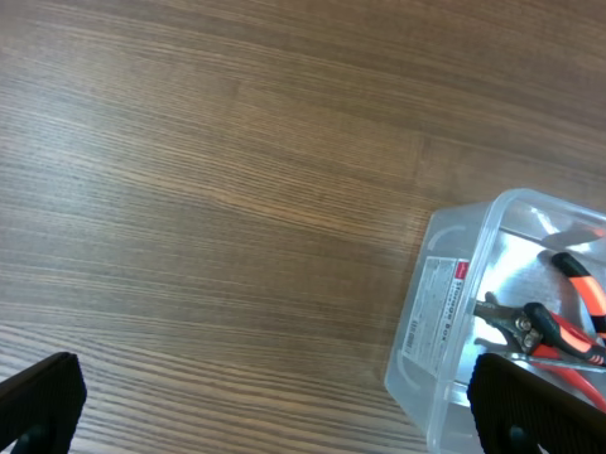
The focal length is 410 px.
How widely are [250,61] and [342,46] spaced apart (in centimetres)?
7.9

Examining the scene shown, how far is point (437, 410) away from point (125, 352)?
226 millimetres

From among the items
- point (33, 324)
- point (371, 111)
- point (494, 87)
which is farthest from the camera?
point (494, 87)

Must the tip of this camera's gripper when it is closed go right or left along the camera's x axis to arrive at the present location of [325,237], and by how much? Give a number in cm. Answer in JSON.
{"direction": "right", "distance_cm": 2.4}

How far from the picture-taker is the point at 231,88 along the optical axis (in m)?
0.323

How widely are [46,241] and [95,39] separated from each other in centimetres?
15.7

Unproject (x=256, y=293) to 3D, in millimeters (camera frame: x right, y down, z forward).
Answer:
(-38, 53, 329)

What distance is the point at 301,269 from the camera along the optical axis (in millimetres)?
337

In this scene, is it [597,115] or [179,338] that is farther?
[597,115]

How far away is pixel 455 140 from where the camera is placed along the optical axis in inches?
14.38

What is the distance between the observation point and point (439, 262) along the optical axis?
0.309m

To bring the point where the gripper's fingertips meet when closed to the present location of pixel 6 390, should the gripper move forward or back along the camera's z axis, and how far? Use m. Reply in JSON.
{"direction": "back", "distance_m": 0.026}

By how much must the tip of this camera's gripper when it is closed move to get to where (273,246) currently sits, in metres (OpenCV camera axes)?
(-0.018, -0.018, 0.237)

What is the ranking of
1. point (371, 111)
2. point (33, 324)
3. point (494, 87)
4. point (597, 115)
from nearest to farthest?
point (33, 324) < point (371, 111) < point (494, 87) < point (597, 115)

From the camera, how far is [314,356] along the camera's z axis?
1.116ft

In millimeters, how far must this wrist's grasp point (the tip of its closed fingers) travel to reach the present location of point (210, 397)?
258

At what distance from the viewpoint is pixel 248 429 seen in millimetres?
329

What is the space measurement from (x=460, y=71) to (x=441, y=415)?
28.1cm

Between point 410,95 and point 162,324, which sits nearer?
point 162,324

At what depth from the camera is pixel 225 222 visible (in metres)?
0.323

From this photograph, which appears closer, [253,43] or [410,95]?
[253,43]

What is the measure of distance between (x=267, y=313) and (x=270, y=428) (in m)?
0.095

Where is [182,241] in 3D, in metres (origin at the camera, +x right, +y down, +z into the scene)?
(-0.095, 0.011, 0.316)

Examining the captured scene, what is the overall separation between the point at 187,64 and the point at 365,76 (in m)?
0.146

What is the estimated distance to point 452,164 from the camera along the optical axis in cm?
36.5

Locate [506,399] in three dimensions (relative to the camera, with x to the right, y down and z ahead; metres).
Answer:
(0.041, 0.034, 0.084)

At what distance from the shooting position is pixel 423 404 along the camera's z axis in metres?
0.271
